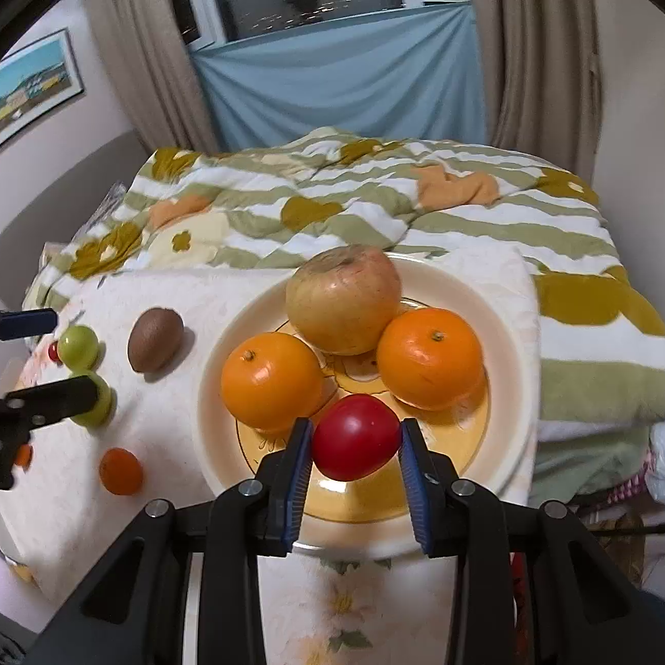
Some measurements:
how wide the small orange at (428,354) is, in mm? 54 mm
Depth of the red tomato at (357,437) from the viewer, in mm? 106 mm
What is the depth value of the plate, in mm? 145 mm
